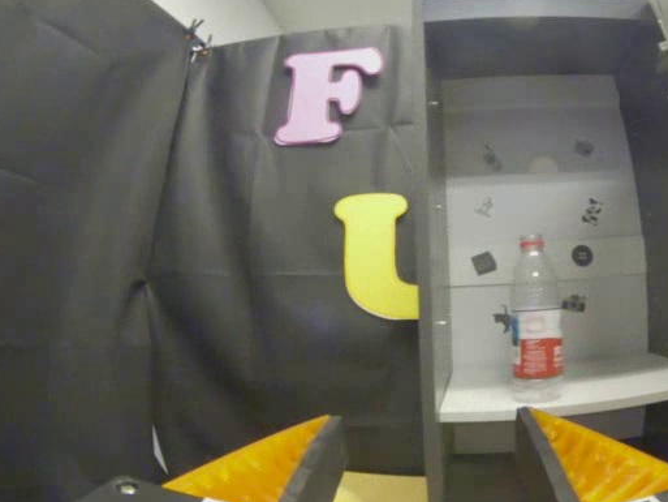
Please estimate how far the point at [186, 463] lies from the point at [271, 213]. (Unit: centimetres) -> 85.0
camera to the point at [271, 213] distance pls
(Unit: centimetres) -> 106.3
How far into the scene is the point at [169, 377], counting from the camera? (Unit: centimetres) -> 104.0
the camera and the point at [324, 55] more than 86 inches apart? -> No.
